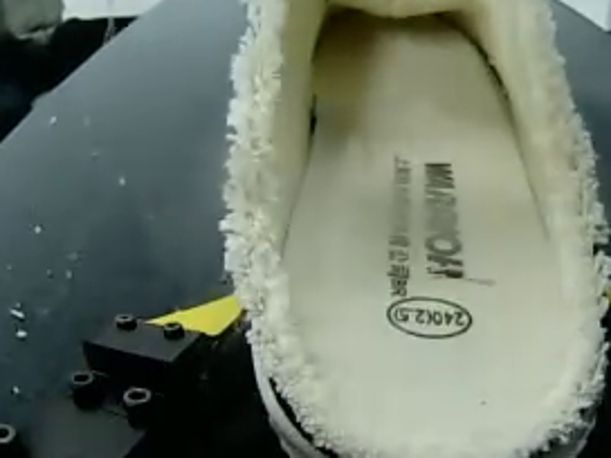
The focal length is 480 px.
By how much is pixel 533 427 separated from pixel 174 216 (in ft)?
0.466

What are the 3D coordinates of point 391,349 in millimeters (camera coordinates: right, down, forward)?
(16, 25, 94)

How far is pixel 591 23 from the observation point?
0.939 feet

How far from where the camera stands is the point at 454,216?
0.407ft

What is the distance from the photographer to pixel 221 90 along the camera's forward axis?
9.93 inches

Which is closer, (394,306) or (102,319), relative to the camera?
(394,306)

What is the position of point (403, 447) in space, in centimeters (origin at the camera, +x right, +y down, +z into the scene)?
(1.4, 3.8, 7.4)

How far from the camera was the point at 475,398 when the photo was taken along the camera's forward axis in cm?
8.1

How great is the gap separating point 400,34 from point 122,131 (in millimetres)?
149

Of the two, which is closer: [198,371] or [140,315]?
[198,371]

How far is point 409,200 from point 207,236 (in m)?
0.073

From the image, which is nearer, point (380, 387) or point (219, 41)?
point (380, 387)

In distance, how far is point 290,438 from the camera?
8.6cm

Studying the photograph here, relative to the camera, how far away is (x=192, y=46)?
319mm

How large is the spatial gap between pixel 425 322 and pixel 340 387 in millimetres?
25

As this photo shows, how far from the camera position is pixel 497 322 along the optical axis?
9.5cm

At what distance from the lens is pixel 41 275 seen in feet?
0.523

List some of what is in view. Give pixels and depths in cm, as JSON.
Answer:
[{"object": "cream insole", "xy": [423, 203], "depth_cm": 13.0}]
